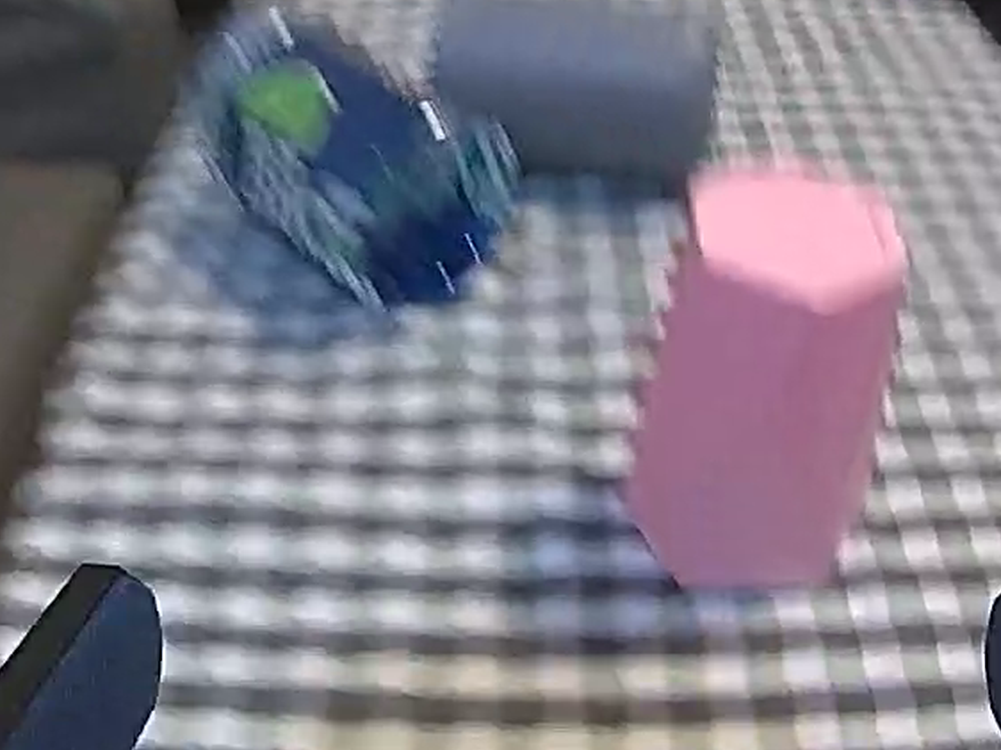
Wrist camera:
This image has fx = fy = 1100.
> What's the grasp width for the pink hexagonal cup? I need it in m.
0.055 m
> What's the biggest dimension of the pink hexagonal cup? I need it in m.
0.105 m
> Report the depth value at the pink hexagonal cup. I need it in m.
0.249 m
